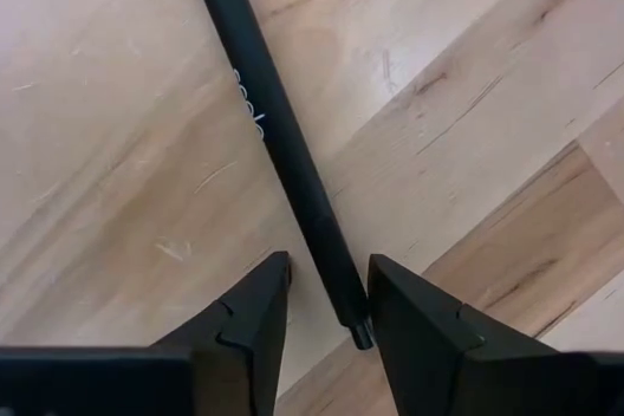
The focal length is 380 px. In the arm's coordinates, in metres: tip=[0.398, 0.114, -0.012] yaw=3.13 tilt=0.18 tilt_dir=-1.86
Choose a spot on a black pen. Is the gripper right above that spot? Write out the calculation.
Black pen: pixel (265, 96)
Going straight down, the gripper lands at: (333, 272)
Gap right in the picture ≈ -0.018 m
Gap up in the picture ≈ 0.048 m
Picture right, in the arm's axes = (cos(yaw), sin(yaw)) = (cos(3.13), sin(3.13)) = (-1.000, 0.012)
Picture up, in the arm's axes = (-sin(yaw), cos(yaw)) = (-0.012, -1.000)
Move = gap right * picture right + gap up * picture up = -0.018 * (-1.000, 0.012) + 0.048 * (-0.012, -1.000) = (0.017, -0.048) m
Goal = tip + move = (0.398, 0.114) + (0.017, -0.048) = (0.415, 0.066) m
Distance to move = sqrt(0.017^2 + (-0.048)^2) = 0.051 m
Lined up (within 0.02 m)? 0.051 >= 0.02, so no
